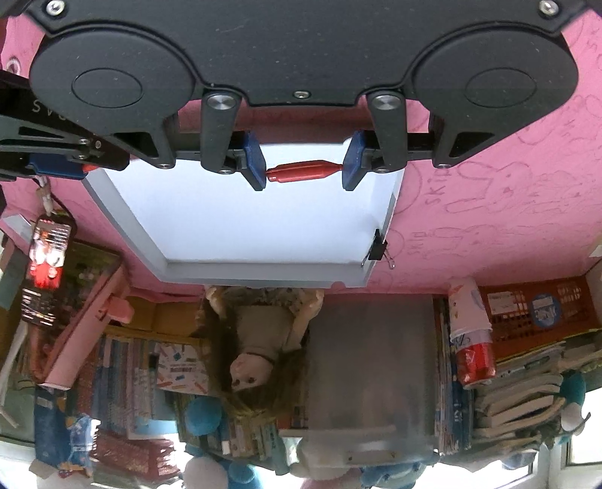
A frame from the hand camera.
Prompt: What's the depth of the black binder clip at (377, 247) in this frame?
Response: 29.4 cm.

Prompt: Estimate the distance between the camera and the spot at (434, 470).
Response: 37.7 cm.

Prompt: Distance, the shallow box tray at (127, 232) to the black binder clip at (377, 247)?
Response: 30.1 cm.

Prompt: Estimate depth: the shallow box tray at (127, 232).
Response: 30.5 cm.

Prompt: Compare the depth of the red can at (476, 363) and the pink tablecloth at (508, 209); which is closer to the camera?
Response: The pink tablecloth.

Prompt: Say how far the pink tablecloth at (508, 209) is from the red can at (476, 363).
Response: 23.2 cm.

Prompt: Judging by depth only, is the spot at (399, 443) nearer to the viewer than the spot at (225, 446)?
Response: Yes.

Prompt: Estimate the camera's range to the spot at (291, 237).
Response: 34.3 cm.

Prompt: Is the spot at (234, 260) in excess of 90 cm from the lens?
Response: No.

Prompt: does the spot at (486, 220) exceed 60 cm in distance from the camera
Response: No.

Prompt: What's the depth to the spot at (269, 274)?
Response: 38.9 cm.

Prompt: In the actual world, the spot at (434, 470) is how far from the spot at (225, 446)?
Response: 41.8 cm.

